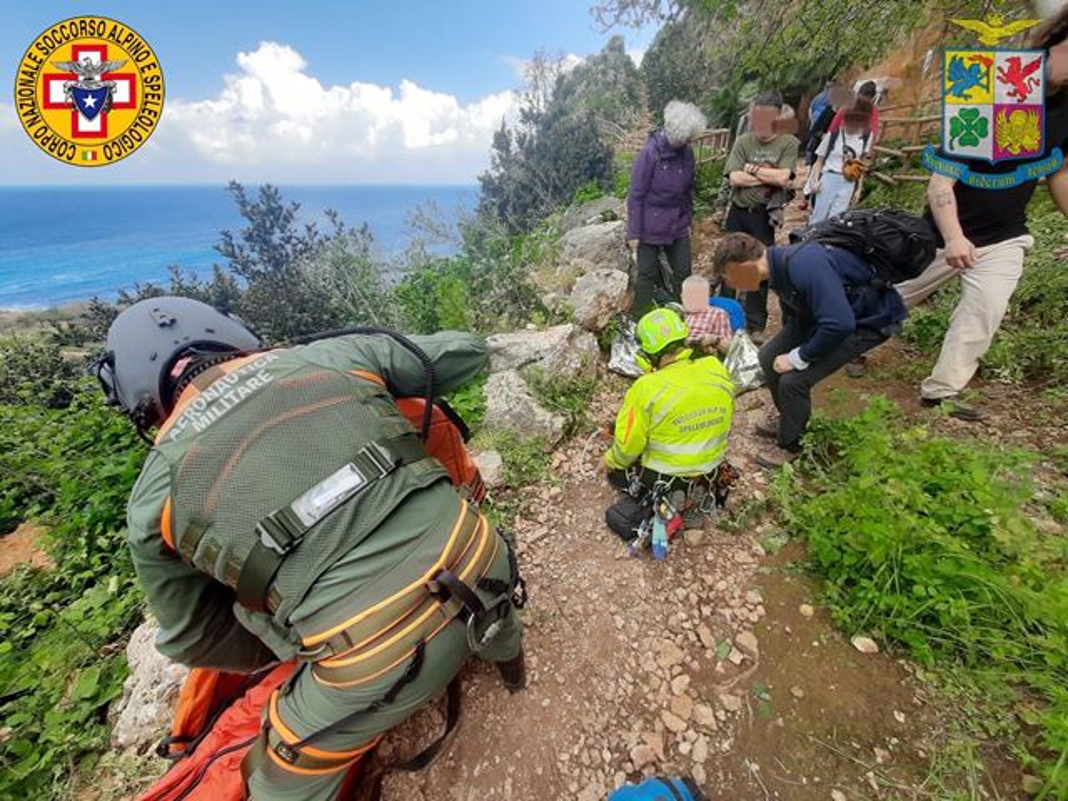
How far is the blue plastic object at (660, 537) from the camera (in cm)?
268.0
